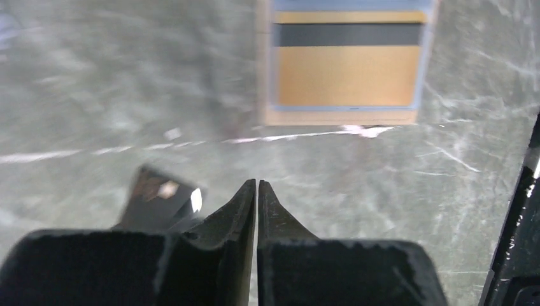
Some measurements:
[request] What is the depth value of the spot at pixel [65, 110] (cm)? Roughly is fine. Reply in plain English.
[reply] Approximately 19 centimetres.
[request] Depth ordering question: the spot at pixel [37, 99] in front of the spot at pixel [300, 290] relative to the camera?
[reply] No
[request] How far off is the spot at pixel [428, 51] from whoever took this picture (cm)? Roughly is fine. Reply in plain English.
[reply] 17 centimetres, roughly.
[request] how far is it the spot at pixel [223, 163] to the spot at pixel [37, 99]
I need it in cm. Roughly is fine. Reply in plain English.
[reply] I'd say 14 centimetres.
